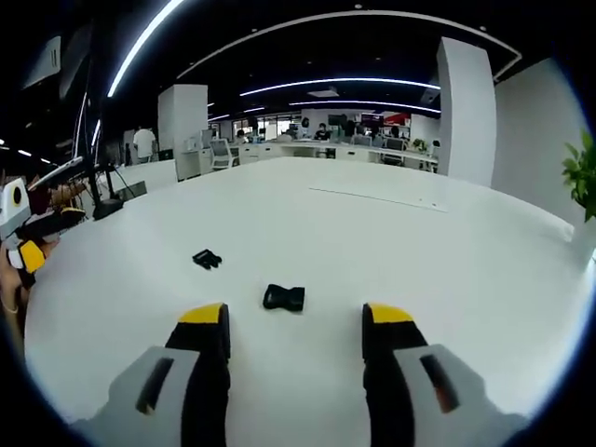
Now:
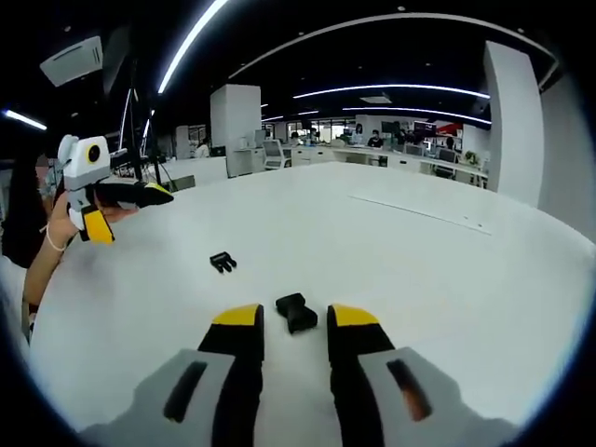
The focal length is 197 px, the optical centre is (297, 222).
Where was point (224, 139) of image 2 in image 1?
[172, 141]
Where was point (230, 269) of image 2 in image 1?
[216, 265]
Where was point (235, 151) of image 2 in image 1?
[182, 153]
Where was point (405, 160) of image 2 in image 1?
[353, 151]
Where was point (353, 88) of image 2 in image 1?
[301, 83]
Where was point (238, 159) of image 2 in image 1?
[186, 161]
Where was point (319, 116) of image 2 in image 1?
[265, 113]
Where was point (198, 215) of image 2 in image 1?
[165, 219]
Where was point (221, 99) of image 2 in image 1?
[168, 99]
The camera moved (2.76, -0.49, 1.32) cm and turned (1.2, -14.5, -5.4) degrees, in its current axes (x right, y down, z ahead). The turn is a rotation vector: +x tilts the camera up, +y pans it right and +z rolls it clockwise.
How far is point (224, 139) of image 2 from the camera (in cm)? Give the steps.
Match in image 1: (172, 141)
Lens distortion: too large to triangulate
Depth ~ 416.2 cm
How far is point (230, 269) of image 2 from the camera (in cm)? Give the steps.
Match in image 1: (216, 265)
Lens distortion: too large to triangulate
Depth ~ 17.6 cm
